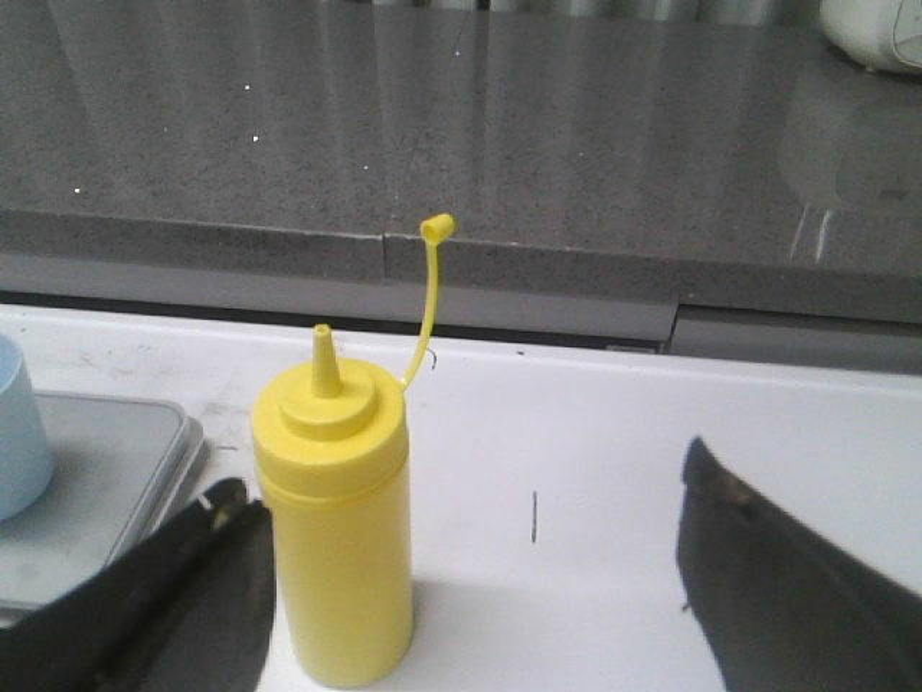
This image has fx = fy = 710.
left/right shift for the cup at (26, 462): 22.6 cm left
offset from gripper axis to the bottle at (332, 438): 5.0 cm left and 6.0 cm down
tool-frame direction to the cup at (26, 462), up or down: down
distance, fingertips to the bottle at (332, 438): 15.5 cm
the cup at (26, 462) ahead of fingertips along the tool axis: 22.2 cm
